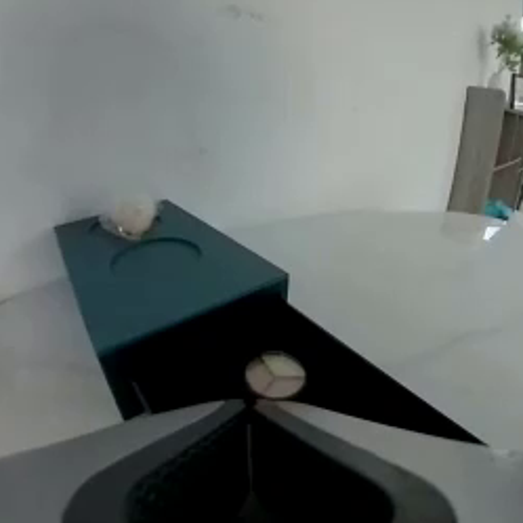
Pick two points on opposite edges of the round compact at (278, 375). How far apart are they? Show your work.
Real span ≈ 4.2 cm
Edges: (244, 375), (305, 375)
Span in pixels = 305 - 244 = 61 px
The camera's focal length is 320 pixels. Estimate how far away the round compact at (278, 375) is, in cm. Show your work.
Depth = focal length × real span / span in pixels = 320 × 4.2 / 61 = 22.0 cm
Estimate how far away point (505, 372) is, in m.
0.224
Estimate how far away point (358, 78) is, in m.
0.552
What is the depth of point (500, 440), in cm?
17.0
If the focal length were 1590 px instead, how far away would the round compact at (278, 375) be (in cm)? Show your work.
Depth = focal length × real span / span in pixels = 1590 × 4.2 / 61 = 109.5 cm
